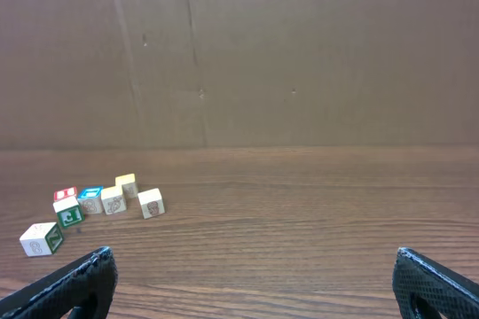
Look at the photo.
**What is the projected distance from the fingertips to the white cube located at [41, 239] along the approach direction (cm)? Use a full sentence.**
Ignoring sideways offset, the white cube located at [41, 239] is ahead of the fingertips along the tool axis by 20.6 centimeters.

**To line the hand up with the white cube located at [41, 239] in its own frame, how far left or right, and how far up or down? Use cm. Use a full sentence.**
To line the gripper up with the white cube located at [41, 239] in its own frame, it should move 26.5 centimeters to the left and 16.8 centimeters down.

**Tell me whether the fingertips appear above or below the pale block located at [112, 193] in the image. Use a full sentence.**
The fingertips appear below the pale block located at [112, 193] in the image.

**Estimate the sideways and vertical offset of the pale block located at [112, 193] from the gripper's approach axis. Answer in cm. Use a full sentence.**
The sideways and vertical offset from the gripper's axis to the pale block located at [112, 193] is 21.6 centimeters to the left and 15.9 centimeters down.

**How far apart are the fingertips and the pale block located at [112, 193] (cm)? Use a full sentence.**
Measured from the fingertips, the pale block located at [112, 193] is 40.3 centimeters away.

